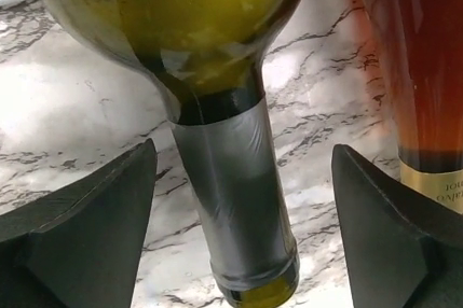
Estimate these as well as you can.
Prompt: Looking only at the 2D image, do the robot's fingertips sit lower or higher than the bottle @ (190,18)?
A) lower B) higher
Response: A)

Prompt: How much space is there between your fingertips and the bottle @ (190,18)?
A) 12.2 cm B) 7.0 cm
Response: B)

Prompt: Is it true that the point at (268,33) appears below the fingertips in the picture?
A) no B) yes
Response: A)

